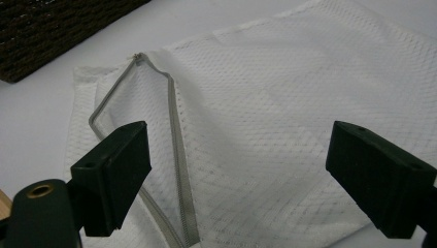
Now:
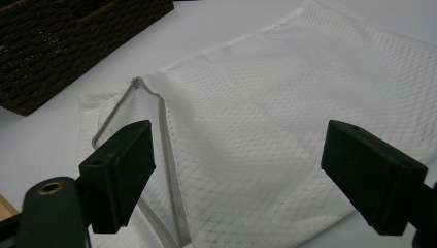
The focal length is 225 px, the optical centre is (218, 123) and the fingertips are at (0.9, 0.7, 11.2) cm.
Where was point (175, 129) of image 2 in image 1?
[186, 114]
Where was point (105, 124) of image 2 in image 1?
[104, 101]
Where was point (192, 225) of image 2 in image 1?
[202, 224]
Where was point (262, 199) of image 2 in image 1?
[277, 200]
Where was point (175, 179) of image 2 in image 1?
[185, 170]
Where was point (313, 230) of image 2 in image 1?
[333, 238]
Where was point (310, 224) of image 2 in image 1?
[329, 231]
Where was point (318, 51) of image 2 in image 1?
[338, 44]
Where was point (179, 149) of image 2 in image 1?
[190, 137]
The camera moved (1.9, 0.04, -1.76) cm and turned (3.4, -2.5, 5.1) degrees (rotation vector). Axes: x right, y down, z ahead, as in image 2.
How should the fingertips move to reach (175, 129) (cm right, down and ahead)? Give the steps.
In image 1: (186, 114)
Lens distortion: small
With the camera's turn undone = (186, 114) rotated by (-3.4, 2.5, -5.1) degrees = (196, 130)
Shift in x = 196 - 175 = 21 px
Pixels from centre = 196 - 218 = -22 px
Depth = (focal length × move right - pixels from centre × move ahead) / shift = (225 × 1.9 - (-22) × (-1.76)) / 21 = (427.5 - 38.72) / 21 = 388.78 / 21 = 18.5 cm
Right of the camera = (x - centre x) × depth / focal length = (175 - 218) × 18.5 / 225 = -3.5 cm
Down from the camera = (y - centre y) × depth / focal length = (129 - 123) × 18.5 / 225 = 0.5 cm
From the fingertips = (right, down, depth) - fingertips = (-3.5, 0.5, 18.5) - (0.9, 0.7, 11.2) = (-4.4, -0.2, 7.3) cm
Would the fingertips close on that exact spot? no
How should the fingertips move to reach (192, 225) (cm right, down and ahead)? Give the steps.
In image 1: (202, 224)
Lens distortion: small
With the camera's turn undone = (202, 224) rotated by (-3.4, 2.5, -5.1) degrees = (221, 241)
Shift in x = 221 - 192 = 29 px
Pixels from centre = 221 - 218 = 3 px
Depth = (focal length × move right - pixels from centre × move ahead) / shift = (225 × 1.9 - 3 × (-1.76)) / 29 = (427.5 - (-5.28)) / 29 = 432.78 / 29 = 14.9 cm
Right of the camera = (x - centre x) × depth / focal length = (192 - 218) × 14.9 / 225 = -1.7 cm
Down from the camera = (y - centre y) × depth / focal length = (225 - 123) × 14.9 / 225 = 6.8 cm
From the fingertips = (right, down, depth) - fingertips = (-1.7, 6.8, 14.9) - (0.9, 0.7, 11.2) = (-2.6, 6.1, 3.7) cm
Would the fingertips close on that exact spot? no
